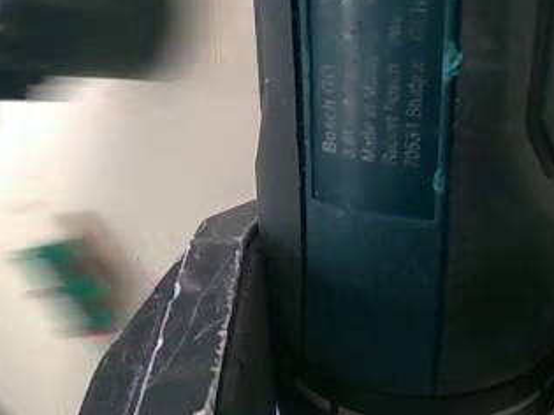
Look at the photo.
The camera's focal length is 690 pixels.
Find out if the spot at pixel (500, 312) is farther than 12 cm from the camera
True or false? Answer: False.
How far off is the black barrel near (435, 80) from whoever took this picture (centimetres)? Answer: 5.6 cm.
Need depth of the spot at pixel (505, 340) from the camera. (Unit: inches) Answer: 2.7 in.
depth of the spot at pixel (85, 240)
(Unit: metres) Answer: 0.246 m.
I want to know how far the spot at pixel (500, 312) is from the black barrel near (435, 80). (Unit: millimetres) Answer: 25 mm.
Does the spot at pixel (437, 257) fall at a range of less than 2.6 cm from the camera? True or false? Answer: False.
